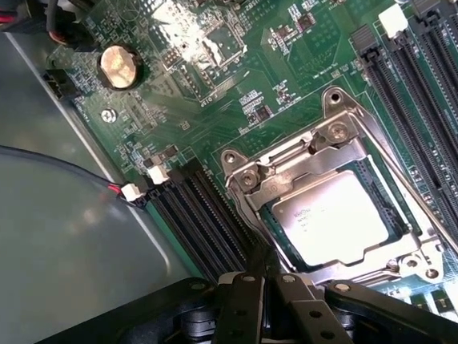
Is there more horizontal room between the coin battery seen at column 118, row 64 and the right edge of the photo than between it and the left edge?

Yes

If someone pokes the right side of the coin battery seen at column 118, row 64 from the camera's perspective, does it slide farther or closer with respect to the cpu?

Farther

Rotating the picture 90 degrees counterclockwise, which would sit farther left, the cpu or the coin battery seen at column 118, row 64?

The coin battery

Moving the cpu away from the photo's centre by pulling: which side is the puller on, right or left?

Right

